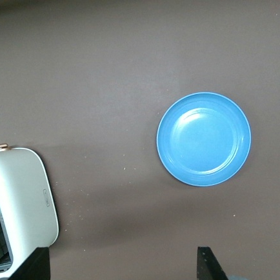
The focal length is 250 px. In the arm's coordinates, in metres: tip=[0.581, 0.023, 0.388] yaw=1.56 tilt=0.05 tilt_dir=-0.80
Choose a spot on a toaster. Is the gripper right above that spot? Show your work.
Toaster: pixel (9, 187)
Where the gripper would land: (142, 163)
Gap right in the picture ≈ -0.216 m
Gap up in the picture ≈ -0.014 m
Picture right, in the arm's axes = (cos(yaw), sin(yaw)) = (cos(1.56), sin(1.56)) = (0.011, 1.000)
Picture up, in the arm's axes = (-sin(yaw), cos(yaw)) = (-1.000, 0.011)
Move = gap right × picture right + gap up × picture up = -0.216 × (0.011, 1.000) + (-0.014) × (-1.000, 0.011) = (0.012, -0.216) m
New position = tip + move = (0.581, 0.023) + (0.012, -0.216) = (0.593, -0.193) m
Length of the move = √(0.012² + (-0.216)²) = 0.216 m
Lined up (within 0.02 m)? 0.216 ≥ 0.02, so no
